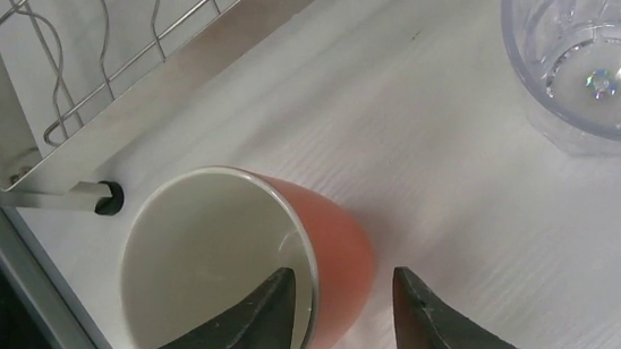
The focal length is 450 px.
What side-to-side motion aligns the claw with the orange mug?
I'd say 0.055m to the left.

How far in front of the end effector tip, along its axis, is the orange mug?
0.041m from the fingertips.

